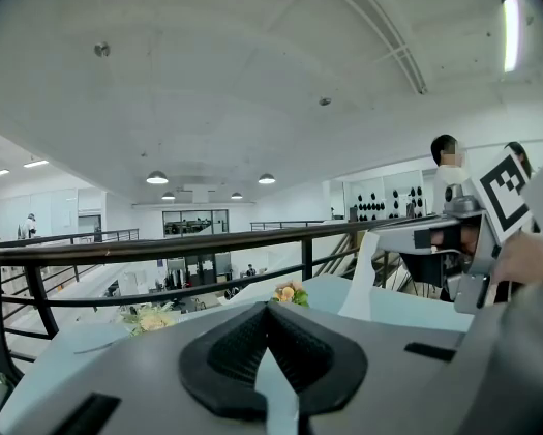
Question: Depth to the spot at (x=403, y=203), please.
A) 3.7 metres
B) 0.6 metres
C) 1.1 metres
D) 2.0 metres
Answer: A)

Question: need distance the spot at (x=376, y=313) to the spot at (x=269, y=121)
A) 8.3 metres
B) 1.9 metres
C) 0.9 metres
D) 3.9 metres
Answer: D)

Question: What's the camera depth reading for the spot at (x=245, y=125)?
A) 1.2 metres
B) 2.0 metres
C) 5.8 metres
D) 3.4 metres
Answer: D)

Question: Which is more close to camera, the spot at (x=158, y=273) or the spot at (x=376, y=313)?
A) the spot at (x=158, y=273)
B) the spot at (x=376, y=313)
Answer: B)

Question: Range to the spot at (x=225, y=140)?
A) 9.1 metres
B) 5.9 metres
C) 3.8 metres
Answer: C)

Question: The spot at (x=269, y=121) or the spot at (x=322, y=316), which one's closer?
A) the spot at (x=269, y=121)
B) the spot at (x=322, y=316)
Answer: B)

